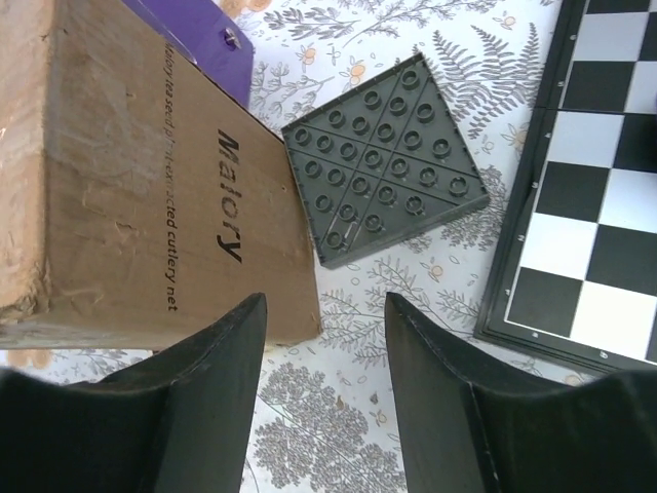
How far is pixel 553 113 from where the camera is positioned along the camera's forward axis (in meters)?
0.262

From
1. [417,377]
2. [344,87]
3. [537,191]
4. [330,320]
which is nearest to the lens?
[417,377]

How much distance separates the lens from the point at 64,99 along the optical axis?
0.498 ft

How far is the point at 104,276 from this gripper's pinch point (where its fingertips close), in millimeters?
83

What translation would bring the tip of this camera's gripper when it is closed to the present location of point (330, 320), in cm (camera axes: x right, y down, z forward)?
(0.2, 3.5, 16.5)

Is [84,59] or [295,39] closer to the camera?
[84,59]

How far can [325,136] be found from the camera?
32.6 cm

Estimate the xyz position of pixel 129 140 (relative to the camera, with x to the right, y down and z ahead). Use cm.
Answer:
(-8.8, -4.9, 17.8)

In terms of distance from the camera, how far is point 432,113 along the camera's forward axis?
0.292 m

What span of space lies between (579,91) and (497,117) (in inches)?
2.13

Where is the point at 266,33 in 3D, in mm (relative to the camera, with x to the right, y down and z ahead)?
(-64, -224, 412)

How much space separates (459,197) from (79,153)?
0.223 metres

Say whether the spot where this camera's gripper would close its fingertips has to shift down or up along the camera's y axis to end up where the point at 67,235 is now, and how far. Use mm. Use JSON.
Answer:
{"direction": "up", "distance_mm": 24}

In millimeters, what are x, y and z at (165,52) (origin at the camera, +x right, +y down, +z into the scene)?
(-89, -108, 218)

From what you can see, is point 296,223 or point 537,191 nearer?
point 537,191

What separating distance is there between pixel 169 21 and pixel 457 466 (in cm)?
36.7

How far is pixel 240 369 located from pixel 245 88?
0.348 metres

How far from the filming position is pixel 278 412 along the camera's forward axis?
0.314 metres

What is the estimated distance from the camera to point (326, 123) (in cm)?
33.2

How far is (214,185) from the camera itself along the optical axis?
0.230m

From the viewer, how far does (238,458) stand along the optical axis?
0.107m

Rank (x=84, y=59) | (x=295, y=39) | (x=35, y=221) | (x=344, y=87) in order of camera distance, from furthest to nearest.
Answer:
1. (x=295, y=39)
2. (x=344, y=87)
3. (x=84, y=59)
4. (x=35, y=221)

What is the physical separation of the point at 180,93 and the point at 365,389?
22.7cm

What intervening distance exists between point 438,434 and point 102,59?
195mm

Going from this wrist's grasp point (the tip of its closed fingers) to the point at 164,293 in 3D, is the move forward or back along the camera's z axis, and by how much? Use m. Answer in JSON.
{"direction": "forward", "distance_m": 0.028}

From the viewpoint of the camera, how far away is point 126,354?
0.388m

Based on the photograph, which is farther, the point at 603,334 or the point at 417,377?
the point at 603,334
